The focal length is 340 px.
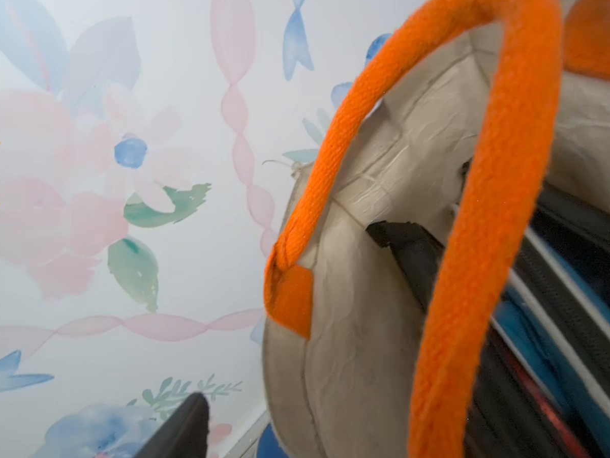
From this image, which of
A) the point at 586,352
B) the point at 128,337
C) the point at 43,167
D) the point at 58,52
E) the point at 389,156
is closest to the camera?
the point at 586,352

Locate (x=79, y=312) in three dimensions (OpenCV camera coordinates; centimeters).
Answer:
(-23.9, 8.2, 38.2)

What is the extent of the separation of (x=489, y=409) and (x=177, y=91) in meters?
0.331

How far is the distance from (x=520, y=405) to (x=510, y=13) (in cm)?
15.6

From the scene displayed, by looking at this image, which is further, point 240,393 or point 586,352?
point 240,393

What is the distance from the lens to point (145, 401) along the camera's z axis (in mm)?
453

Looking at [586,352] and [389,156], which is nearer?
[586,352]

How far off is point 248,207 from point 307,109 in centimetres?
12.1

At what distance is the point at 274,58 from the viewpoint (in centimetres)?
33.5

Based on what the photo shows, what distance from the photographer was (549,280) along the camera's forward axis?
0.140 m

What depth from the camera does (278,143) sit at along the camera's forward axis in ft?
1.216

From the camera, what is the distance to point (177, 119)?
333mm

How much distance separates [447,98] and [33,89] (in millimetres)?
329

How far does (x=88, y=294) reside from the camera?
0.378 metres

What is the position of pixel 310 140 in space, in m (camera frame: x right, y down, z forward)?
(0.007, -0.093, 0.378)

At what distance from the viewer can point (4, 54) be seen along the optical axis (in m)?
0.280

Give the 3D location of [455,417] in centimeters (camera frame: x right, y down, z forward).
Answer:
(3.0, 3.5, 6.9)

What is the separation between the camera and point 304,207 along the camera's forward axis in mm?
165

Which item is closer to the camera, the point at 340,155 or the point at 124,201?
the point at 340,155

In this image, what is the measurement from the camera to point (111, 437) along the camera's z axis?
0.459 meters

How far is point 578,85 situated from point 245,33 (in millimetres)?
275

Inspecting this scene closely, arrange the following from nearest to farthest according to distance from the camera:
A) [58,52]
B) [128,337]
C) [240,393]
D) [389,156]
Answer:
[389,156]
[58,52]
[128,337]
[240,393]

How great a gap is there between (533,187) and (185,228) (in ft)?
1.181
